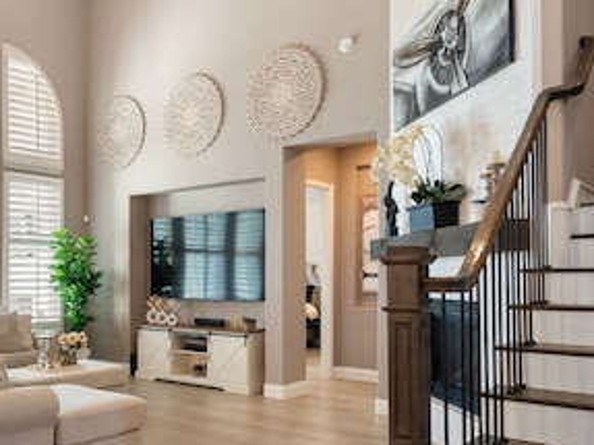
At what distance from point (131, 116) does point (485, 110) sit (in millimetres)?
4997

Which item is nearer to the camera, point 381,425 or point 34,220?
point 381,425

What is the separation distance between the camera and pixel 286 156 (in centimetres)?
674

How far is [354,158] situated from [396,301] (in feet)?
18.8

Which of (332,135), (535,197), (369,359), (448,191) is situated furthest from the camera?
(369,359)

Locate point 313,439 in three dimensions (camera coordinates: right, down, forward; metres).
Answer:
(0.11, 1.75, 4.90)

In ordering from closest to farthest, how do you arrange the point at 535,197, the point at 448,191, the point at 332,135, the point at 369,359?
the point at 535,197 < the point at 448,191 < the point at 332,135 < the point at 369,359

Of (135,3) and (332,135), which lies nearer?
(332,135)

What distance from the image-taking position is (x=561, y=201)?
3.82 m

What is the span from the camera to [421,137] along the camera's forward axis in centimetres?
520

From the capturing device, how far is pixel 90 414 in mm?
3484

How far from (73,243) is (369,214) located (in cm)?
388

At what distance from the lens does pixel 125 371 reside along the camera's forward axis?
6.30m

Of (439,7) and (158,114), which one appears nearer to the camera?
(439,7)

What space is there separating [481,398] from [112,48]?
7309mm

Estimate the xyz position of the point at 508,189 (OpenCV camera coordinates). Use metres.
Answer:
(0.94, -0.14, 3.06)

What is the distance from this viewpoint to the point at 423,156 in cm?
526

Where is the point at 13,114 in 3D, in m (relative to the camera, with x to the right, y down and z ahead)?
(-3.76, -1.44, 7.58)

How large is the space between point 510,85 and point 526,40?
0.28 metres

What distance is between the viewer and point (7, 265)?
7356 millimetres

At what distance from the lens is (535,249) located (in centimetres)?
366

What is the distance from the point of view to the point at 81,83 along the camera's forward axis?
28.0ft

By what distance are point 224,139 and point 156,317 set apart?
2409mm
